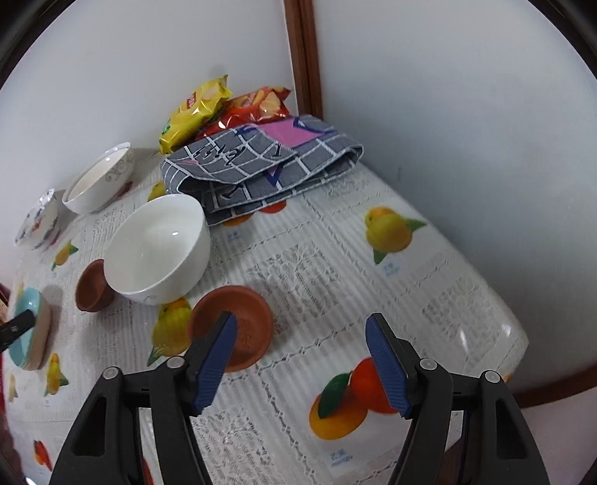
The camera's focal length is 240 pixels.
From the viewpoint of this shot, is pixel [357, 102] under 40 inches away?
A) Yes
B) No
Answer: A) Yes
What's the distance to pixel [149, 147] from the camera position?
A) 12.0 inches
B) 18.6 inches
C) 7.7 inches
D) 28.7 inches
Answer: B) 18.6 inches
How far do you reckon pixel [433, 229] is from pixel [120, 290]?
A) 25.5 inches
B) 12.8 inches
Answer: B) 12.8 inches
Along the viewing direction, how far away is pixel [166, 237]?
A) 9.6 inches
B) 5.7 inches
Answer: A) 9.6 inches
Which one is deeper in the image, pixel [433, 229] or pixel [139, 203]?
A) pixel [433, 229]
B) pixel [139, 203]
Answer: B) pixel [139, 203]
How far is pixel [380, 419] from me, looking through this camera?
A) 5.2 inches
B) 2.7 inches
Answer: A) 5.2 inches
